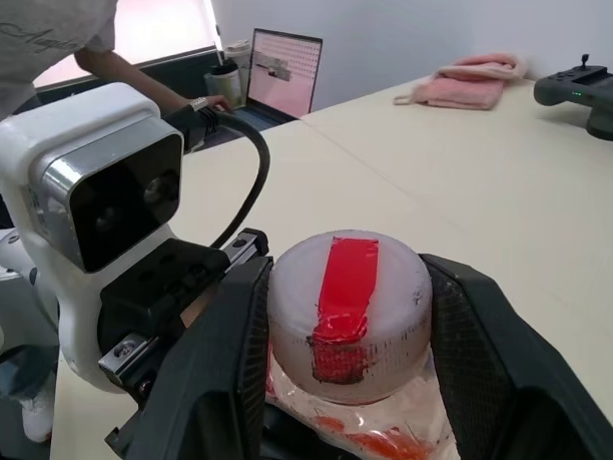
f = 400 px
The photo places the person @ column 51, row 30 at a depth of 0.802 m.
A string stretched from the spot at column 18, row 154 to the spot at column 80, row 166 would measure 0.014 m.
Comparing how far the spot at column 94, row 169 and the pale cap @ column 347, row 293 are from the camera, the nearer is the pale cap @ column 347, row 293.
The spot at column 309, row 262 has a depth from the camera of 0.089 m.
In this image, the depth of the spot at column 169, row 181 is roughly 0.135 m.
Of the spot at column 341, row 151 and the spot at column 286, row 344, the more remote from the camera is the spot at column 341, row 151.
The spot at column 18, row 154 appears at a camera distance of 0.096 m.
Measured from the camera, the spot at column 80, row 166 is 0.101 m away.
